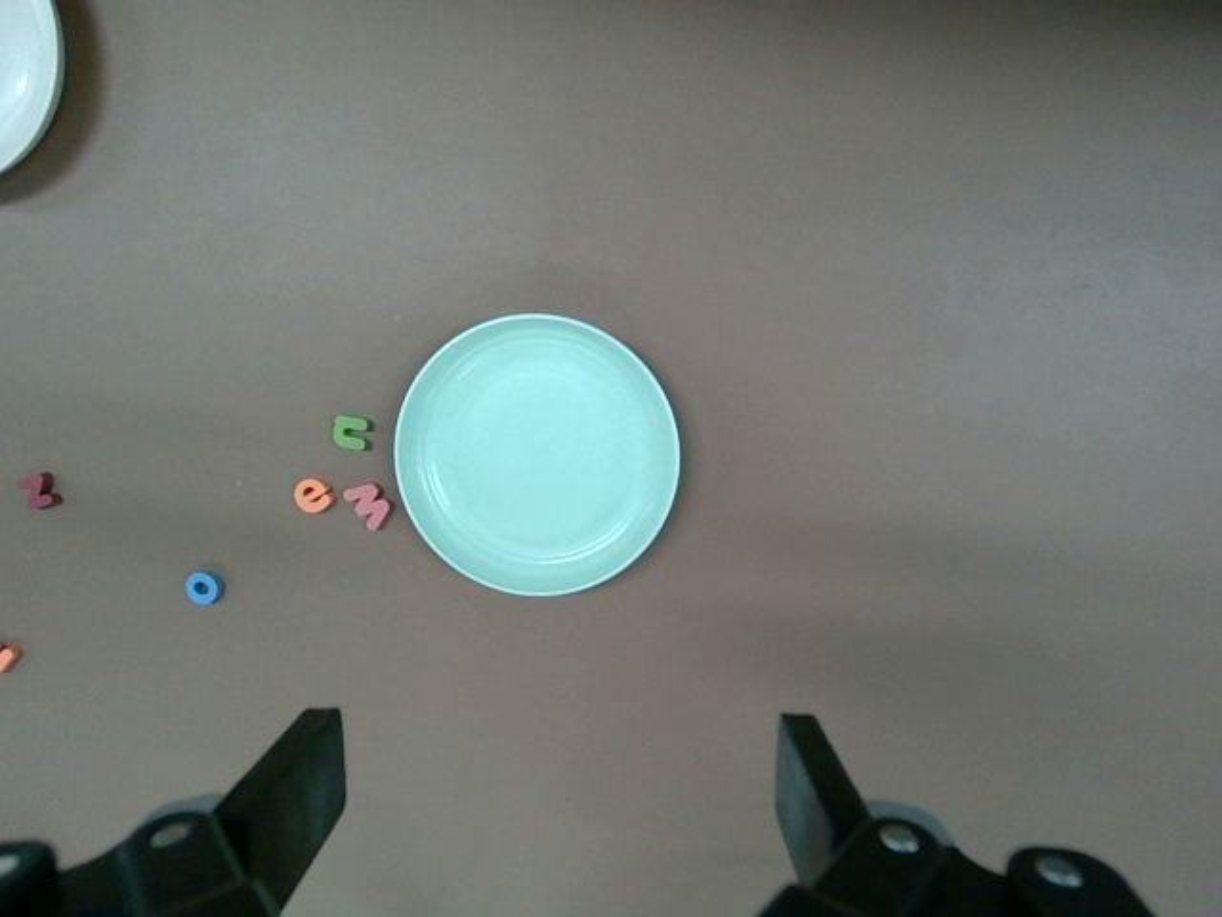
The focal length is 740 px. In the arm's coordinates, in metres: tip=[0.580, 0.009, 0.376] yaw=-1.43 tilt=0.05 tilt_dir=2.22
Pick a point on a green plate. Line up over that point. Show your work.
Green plate: pixel (537, 434)
Where the gripper would land: (618, 471)
Offset right in the picture: about -0.058 m
Offset up in the picture: about 0.027 m
Picture right, in the arm's axes = (cos(yaw), sin(yaw)) = (cos(-1.43), sin(-1.43)) = (0.140, -0.990)
Picture up, in the arm's axes = (-sin(yaw), cos(yaw)) = (0.990, 0.140)
Move = offset right * picture right + offset up * picture up = -0.058 * (0.140, -0.990) + 0.027 * (0.990, 0.140) = (0.019, 0.061) m
Goal = tip + move = (0.580, 0.009) + (0.019, 0.061) = (0.599, 0.070) m
Distance to move = sqrt(0.019^2 + 0.061^2) = 0.064 m
Lined up already (within 0.02 m)? 0.064 >= 0.02, so no
